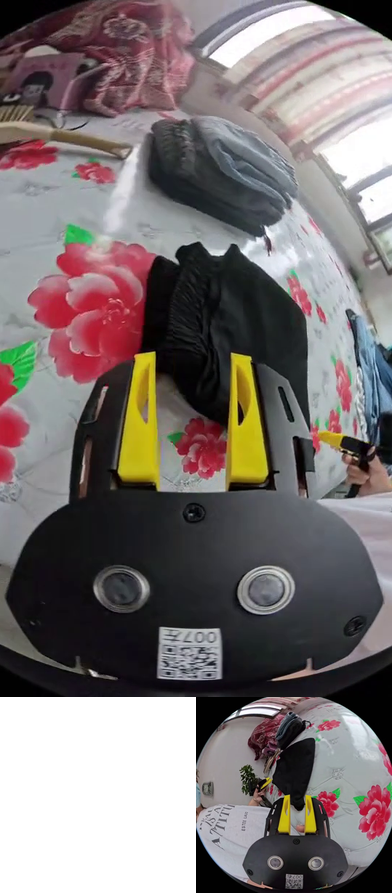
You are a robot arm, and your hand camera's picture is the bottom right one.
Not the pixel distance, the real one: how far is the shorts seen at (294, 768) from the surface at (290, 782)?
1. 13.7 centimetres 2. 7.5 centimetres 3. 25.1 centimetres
2. 7.5 centimetres

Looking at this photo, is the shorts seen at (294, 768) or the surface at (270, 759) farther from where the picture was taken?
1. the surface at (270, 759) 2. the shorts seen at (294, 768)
1. the surface at (270, 759)

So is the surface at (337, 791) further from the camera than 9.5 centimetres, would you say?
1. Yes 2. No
1. Yes

